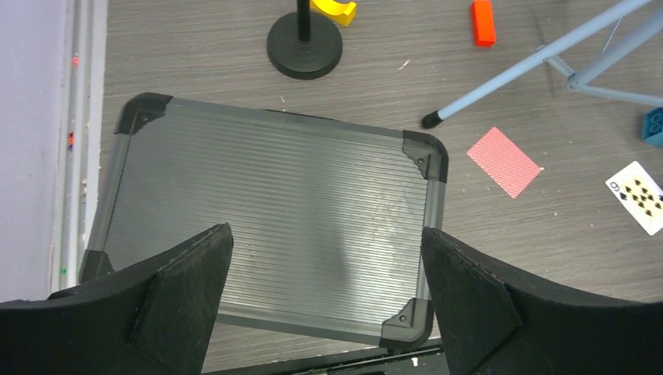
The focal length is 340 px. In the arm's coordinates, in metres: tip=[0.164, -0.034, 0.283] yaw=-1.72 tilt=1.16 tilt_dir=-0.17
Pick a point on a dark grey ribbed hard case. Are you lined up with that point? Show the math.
Dark grey ribbed hard case: pixel (266, 211)
Where the gripper would land if lowered vertically: (318, 260)
Gap right in the image: about -0.049 m
Gap up in the image: about 0.045 m
Image right, in the arm's axes = (cos(yaw), sin(yaw)) = (cos(-1.72), sin(-1.72)) = (-0.149, -0.989)
Image up, in the arm's axes = (-sin(yaw), cos(yaw)) = (0.989, -0.149)
Move = gap right * image right + gap up * image up = -0.049 * (-0.149, -0.989) + 0.045 * (0.989, -0.149) = (0.052, 0.042) m
New position = tip + move = (0.164, -0.034) + (0.052, 0.042) = (0.216, 0.008) m
Distance to move = sqrt(0.052^2 + 0.042^2) = 0.067 m
Lined up (within 0.02 m)? 0.067 >= 0.02, so no
